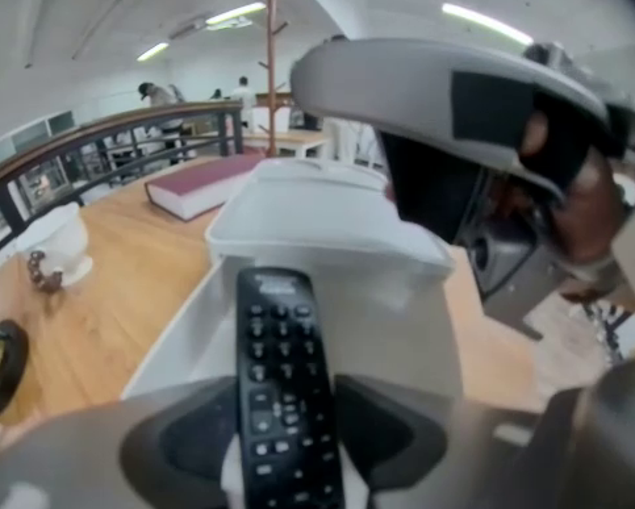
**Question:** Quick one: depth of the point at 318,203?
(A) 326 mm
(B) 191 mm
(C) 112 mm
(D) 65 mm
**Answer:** B

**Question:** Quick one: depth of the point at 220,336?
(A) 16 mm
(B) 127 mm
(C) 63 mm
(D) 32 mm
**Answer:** B

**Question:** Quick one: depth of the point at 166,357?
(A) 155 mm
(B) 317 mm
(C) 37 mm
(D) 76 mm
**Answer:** D

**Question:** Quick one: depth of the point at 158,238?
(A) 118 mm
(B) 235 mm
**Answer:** B

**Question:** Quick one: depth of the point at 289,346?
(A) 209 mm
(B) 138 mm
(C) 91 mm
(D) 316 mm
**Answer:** C

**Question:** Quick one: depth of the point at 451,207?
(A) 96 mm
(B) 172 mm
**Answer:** A

